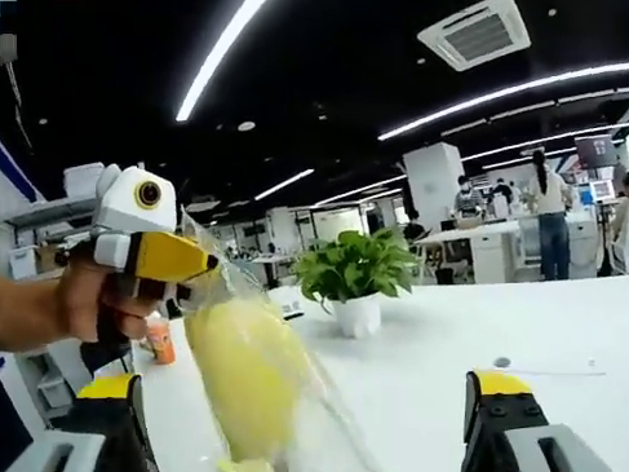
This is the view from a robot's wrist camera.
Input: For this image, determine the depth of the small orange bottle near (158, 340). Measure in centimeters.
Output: 76.7 cm
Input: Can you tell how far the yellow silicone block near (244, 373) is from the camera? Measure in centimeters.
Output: 8.7 cm
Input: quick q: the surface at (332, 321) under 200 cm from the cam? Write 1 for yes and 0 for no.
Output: 1
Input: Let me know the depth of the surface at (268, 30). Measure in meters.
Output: 1.792 m
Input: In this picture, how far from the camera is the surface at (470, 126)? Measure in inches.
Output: 175.5 in
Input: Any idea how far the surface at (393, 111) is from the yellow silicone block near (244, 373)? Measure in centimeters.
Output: 422.8 cm
